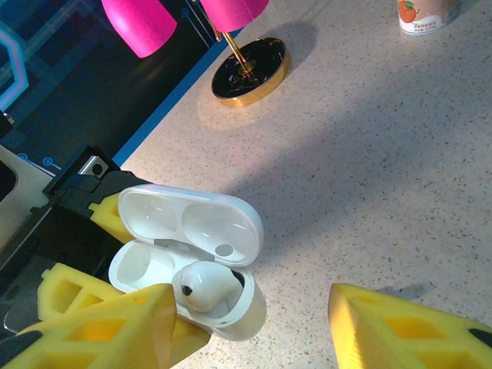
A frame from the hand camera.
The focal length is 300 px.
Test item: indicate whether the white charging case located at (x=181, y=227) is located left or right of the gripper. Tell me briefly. Left, no doubt.
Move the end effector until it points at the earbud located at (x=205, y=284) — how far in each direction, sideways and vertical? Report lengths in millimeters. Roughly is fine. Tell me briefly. It needs 14 millimeters to the left and 8 millimeters up.
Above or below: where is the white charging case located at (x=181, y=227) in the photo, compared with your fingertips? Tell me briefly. In the photo, the white charging case located at (x=181, y=227) is above the fingertips.
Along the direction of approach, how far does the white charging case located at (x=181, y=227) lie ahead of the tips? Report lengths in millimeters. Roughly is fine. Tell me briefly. Approx. 18 millimeters.
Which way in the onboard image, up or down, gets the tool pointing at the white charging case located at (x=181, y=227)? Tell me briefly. That's a move up.
